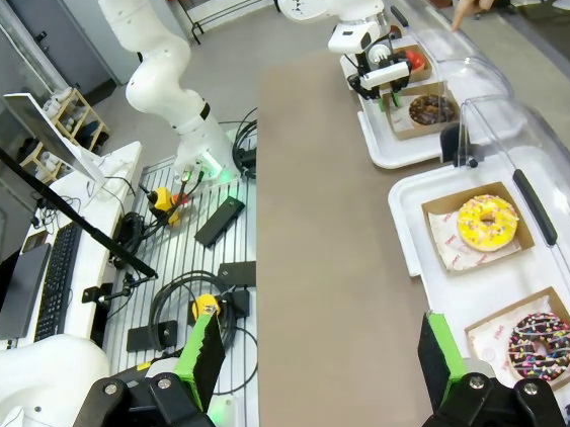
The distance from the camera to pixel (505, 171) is 21.7 inches.
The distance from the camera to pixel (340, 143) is 29.5 inches.
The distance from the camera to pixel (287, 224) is 26.6 inches.
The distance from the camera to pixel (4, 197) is 92.3 inches.
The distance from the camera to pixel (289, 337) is 21.4 inches.
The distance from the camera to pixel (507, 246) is 18.4 inches.
